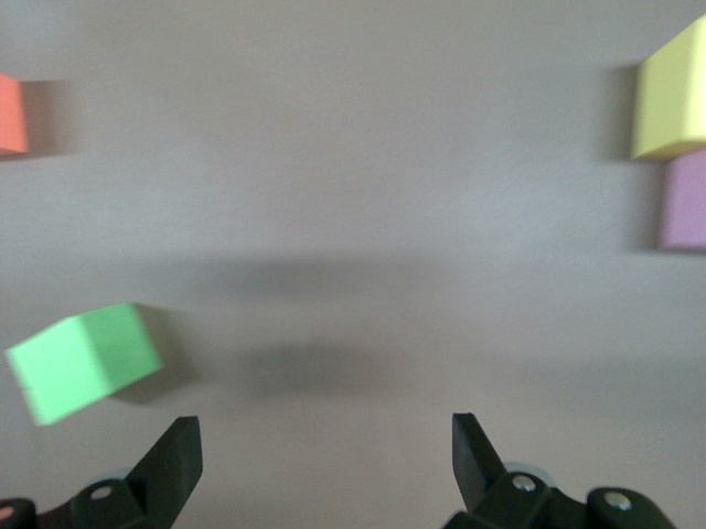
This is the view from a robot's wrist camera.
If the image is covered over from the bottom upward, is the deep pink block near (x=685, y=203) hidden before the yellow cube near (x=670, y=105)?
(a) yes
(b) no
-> (a) yes
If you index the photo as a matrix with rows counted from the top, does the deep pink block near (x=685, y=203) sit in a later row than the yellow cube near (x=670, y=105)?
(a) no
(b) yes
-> (b) yes
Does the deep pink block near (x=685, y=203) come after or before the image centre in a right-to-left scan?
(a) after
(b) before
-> (b) before
